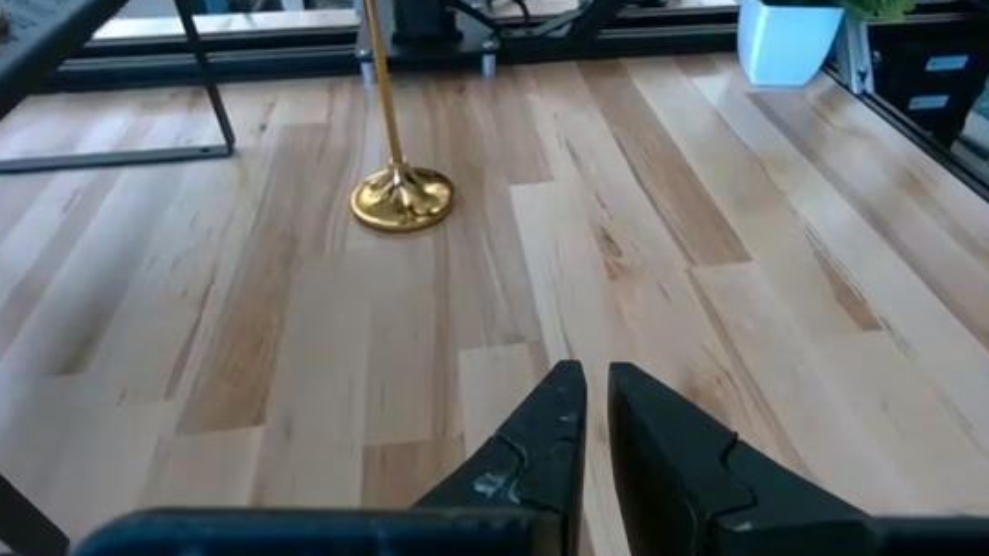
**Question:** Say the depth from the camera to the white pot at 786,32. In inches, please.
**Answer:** 18.8 in

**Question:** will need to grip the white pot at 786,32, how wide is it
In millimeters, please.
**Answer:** 75 mm

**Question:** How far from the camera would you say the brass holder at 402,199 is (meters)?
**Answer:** 0.377 m

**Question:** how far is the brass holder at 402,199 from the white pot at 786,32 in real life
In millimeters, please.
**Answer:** 339 mm

